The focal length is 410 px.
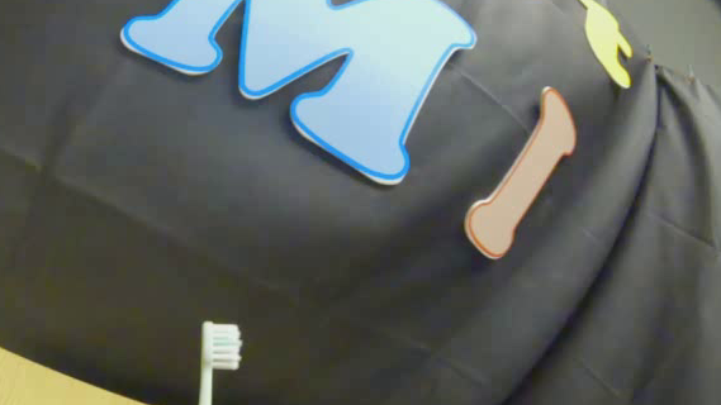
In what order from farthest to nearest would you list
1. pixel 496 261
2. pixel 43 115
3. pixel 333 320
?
pixel 496 261, pixel 333 320, pixel 43 115

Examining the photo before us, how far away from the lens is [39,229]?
36.9cm

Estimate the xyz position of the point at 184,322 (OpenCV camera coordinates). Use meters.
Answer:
(-0.230, 0.182, 0.475)

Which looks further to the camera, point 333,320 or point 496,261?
point 496,261

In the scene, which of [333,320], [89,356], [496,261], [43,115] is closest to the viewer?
[43,115]

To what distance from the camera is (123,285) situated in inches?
16.95

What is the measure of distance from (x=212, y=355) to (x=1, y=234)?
16.69 inches

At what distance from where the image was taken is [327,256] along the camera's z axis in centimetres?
55.1

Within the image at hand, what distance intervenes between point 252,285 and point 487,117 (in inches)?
18.58

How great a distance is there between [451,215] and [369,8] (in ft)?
1.202

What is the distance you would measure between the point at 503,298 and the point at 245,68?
1.982 feet

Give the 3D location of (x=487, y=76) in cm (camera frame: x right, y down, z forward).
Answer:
(22.7, -23.5, 61.8)

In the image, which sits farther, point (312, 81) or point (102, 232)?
point (312, 81)

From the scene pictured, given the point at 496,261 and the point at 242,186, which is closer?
the point at 242,186

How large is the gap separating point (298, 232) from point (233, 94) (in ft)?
0.724

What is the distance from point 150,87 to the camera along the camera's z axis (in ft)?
1.391

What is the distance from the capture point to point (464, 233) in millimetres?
638

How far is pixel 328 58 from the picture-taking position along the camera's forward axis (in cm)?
51.7

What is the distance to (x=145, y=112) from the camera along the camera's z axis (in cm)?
42.4

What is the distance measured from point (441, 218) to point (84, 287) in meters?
0.524

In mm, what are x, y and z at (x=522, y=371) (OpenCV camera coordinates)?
(400, 387, 783)

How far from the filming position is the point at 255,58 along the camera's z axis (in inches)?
18.99

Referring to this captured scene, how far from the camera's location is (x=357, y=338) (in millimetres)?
596
